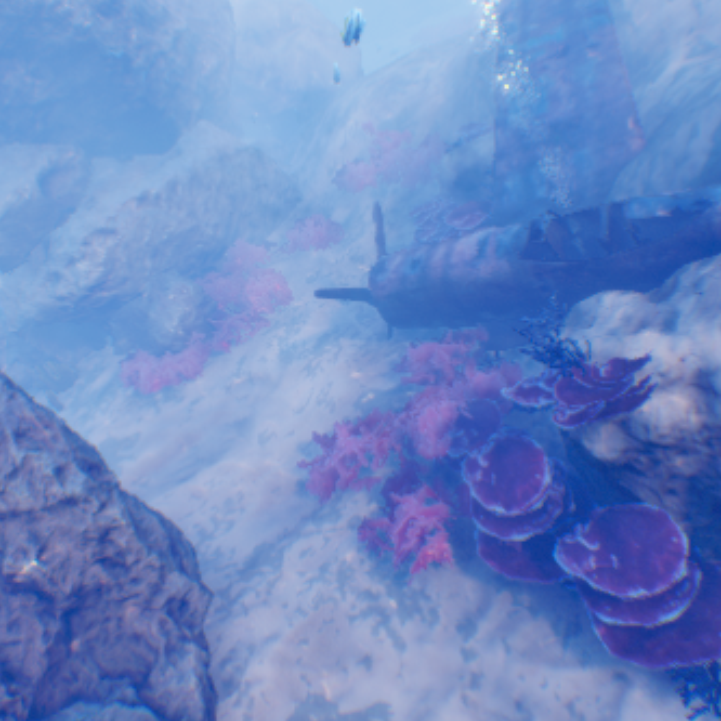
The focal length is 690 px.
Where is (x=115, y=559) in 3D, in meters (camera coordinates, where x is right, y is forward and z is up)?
(-2.69, 7.60, -2.14)

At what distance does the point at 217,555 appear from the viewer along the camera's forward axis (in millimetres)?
9721

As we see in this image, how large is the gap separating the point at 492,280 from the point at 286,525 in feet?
15.4

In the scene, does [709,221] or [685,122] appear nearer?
[709,221]

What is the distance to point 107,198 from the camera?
15605mm

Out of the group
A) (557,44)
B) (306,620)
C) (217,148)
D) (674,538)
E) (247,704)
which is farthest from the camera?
(217,148)

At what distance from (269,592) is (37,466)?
3.29 meters

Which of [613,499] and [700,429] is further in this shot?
[613,499]

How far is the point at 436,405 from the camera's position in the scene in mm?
9843

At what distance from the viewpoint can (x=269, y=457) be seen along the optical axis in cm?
1155

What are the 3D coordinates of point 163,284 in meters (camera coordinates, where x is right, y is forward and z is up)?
(-4.61, 15.64, 1.79)

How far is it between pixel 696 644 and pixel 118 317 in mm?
13435

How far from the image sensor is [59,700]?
281 inches

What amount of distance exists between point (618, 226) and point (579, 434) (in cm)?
345

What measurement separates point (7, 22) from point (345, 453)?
1244cm

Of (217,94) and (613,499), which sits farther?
(217,94)

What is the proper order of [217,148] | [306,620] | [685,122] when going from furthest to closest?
[217,148]
[685,122]
[306,620]

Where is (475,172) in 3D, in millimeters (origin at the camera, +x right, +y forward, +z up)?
(2319, 14224, 3933)

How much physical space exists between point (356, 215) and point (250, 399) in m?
7.08

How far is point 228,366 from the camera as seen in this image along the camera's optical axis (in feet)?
47.4

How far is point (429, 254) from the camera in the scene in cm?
1141

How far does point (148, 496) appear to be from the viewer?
1132cm

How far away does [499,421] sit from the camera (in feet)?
31.8
